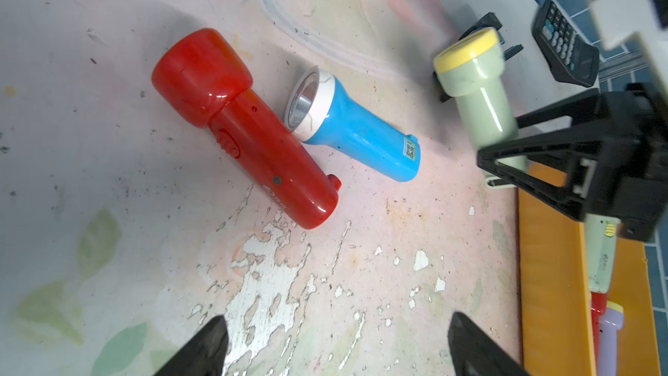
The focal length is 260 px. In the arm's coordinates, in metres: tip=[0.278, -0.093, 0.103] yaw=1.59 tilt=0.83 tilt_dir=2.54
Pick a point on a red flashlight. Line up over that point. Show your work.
Red flashlight: at (241, 124)
Where the gripper would land: (264, 273)
Offset right in the image ≈ -0.027 m
Offset up in the image ≈ 0.083 m
Image right, in the arm's axes = (cos(yaw), sin(yaw)) = (cos(1.59), sin(1.59)) = (-0.019, 1.000)
Image up, in the arm's axes = (-sin(yaw), cos(yaw)) = (-1.000, -0.019)
Move = offset right * image right + offset up * image up = -0.027 * (-0.019, 1.000) + 0.083 * (-1.000, -0.019) = (-0.082, -0.029) m
New position = tip + move = (0.278, -0.093) + (-0.082, -0.029) = (0.196, -0.122) m
Length of the move = sqrt((-0.082)^2 + (-0.029)^2) = 0.087 m
Lined up before moving (within 0.02 m)? 0.087 >= 0.02, so no
